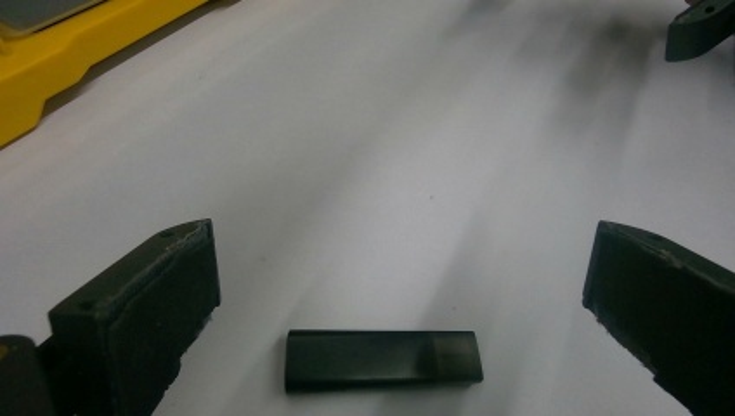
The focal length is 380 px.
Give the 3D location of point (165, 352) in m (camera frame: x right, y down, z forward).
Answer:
(-0.038, 0.027, 0.070)

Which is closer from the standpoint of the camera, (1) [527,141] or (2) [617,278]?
(2) [617,278]

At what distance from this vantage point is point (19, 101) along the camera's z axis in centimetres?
14.6

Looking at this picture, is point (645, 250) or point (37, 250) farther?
point (37, 250)

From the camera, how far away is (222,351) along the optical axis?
122mm

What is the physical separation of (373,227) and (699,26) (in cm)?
14.8

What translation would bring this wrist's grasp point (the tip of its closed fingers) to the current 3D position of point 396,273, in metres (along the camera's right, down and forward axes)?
(0.001, 0.017, 0.031)

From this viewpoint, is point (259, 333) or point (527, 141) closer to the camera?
point (259, 333)

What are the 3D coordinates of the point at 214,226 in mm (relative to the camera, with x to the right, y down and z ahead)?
(-59, 7, 145)

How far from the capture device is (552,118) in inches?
8.05

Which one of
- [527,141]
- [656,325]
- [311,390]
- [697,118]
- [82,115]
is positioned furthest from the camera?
[697,118]

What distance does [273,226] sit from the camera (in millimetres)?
148

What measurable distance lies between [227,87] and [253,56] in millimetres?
28

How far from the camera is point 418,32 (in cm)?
23.4

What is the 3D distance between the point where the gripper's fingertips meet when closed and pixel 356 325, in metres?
0.04

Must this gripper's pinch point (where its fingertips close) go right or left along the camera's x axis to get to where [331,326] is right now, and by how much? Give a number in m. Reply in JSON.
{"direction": "left", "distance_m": 0.022}

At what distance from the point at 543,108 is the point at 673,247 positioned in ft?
0.51

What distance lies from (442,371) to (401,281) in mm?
36

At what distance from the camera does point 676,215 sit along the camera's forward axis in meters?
0.18

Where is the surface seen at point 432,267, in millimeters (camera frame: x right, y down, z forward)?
(25, 23, 147)

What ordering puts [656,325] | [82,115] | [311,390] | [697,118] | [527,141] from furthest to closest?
[697,118]
[527,141]
[82,115]
[311,390]
[656,325]

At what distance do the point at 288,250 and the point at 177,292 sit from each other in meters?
0.07

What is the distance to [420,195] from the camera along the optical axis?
166mm

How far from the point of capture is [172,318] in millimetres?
72

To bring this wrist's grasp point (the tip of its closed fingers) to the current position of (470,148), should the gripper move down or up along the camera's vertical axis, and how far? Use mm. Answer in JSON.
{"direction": "up", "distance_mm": 37}

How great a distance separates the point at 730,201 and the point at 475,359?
16.6 cm

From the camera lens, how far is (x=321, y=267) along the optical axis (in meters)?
0.14
